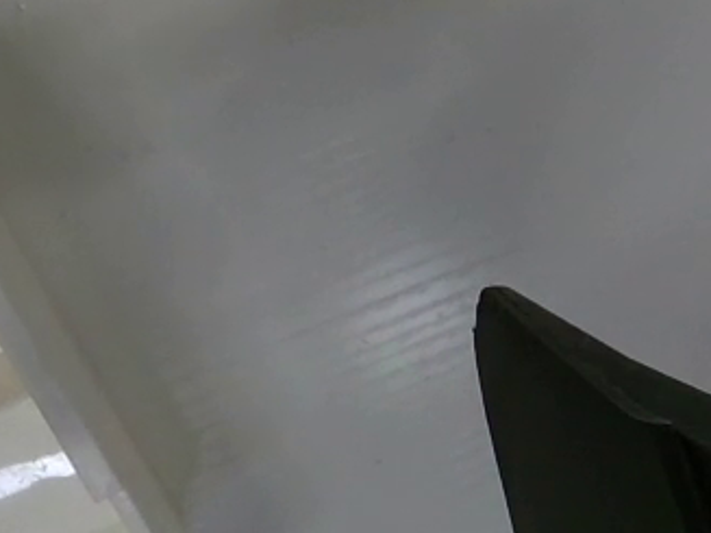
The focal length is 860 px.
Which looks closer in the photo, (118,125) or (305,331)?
(118,125)

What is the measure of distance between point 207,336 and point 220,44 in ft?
0.270

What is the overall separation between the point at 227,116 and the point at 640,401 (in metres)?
0.157

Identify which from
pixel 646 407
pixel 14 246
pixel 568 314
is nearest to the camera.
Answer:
pixel 646 407

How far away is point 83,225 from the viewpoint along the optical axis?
22.6cm

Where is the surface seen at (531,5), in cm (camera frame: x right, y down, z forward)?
(5.0, -7.4, 24.3)

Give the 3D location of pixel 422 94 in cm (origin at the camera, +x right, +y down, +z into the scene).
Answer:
(1.9, -4.9, 24.1)

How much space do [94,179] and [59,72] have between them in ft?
0.098

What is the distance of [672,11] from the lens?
255 millimetres

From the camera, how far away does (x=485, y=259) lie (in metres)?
0.261

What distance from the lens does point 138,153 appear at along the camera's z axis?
0.225 m

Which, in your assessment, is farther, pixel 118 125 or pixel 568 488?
pixel 118 125

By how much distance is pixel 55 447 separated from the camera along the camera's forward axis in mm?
238

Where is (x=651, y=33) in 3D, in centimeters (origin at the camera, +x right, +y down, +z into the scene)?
(8.6, -6.8, 25.5)

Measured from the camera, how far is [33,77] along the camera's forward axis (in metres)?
0.212

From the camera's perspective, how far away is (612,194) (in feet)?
0.873

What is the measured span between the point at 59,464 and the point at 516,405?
157 mm

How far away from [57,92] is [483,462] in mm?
172

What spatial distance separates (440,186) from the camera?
0.251 meters

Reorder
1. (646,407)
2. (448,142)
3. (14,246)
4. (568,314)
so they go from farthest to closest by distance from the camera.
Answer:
(568,314), (448,142), (14,246), (646,407)

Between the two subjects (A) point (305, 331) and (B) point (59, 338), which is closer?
(B) point (59, 338)

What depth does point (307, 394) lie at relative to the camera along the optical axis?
25.8 cm

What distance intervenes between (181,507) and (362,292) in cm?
8.4
